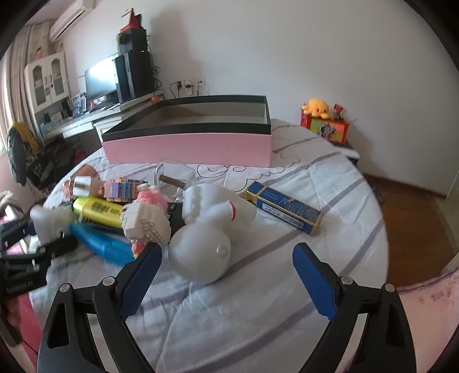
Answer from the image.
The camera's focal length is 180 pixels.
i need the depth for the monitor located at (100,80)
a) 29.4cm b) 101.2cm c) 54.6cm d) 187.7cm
b)
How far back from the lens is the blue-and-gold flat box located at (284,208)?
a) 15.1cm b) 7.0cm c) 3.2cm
a)
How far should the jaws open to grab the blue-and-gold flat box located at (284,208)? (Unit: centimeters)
2.3cm
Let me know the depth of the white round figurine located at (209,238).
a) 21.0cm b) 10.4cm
b)
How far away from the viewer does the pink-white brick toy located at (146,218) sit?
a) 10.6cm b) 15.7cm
a)
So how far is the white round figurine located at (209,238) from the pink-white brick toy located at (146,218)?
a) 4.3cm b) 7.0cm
a)
